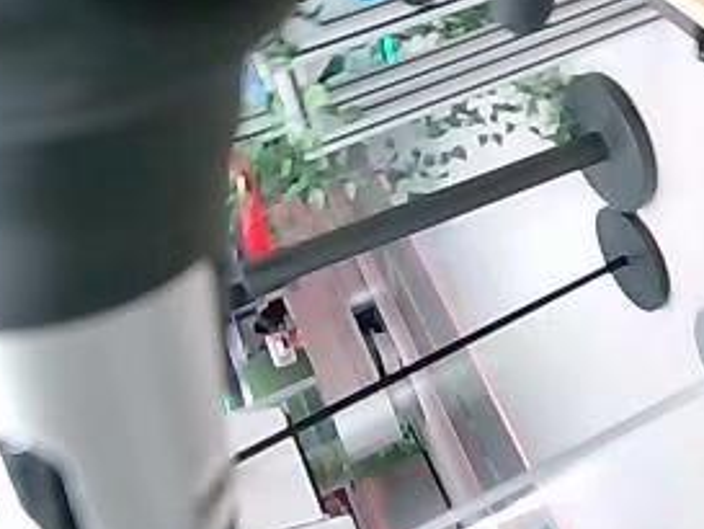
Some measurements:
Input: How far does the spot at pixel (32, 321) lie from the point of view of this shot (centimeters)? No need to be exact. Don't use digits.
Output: six centimetres
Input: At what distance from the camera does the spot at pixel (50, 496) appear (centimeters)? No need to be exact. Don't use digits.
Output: seven centimetres
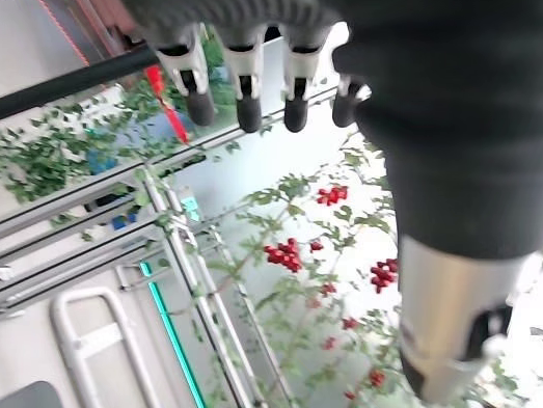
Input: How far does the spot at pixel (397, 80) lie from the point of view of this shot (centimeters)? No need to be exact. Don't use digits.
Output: six centimetres
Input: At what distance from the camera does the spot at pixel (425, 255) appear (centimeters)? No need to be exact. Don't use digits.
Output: seven centimetres
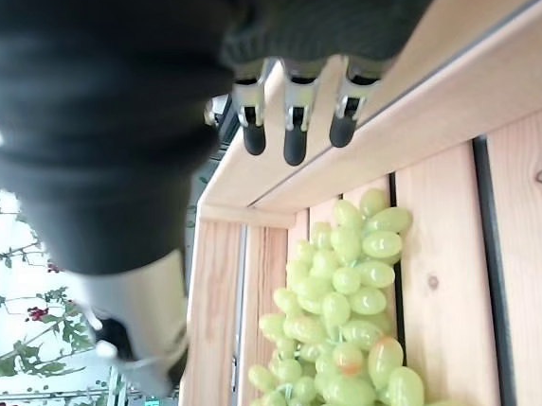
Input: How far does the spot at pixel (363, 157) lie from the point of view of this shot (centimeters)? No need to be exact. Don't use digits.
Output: twenty-three centimetres
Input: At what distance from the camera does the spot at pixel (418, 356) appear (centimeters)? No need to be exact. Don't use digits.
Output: twenty centimetres
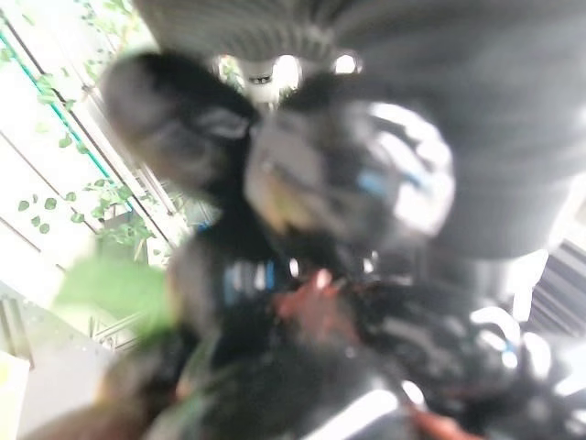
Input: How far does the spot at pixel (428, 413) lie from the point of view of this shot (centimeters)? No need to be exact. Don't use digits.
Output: seven centimetres
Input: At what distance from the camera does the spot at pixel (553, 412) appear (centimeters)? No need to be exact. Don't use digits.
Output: seven centimetres
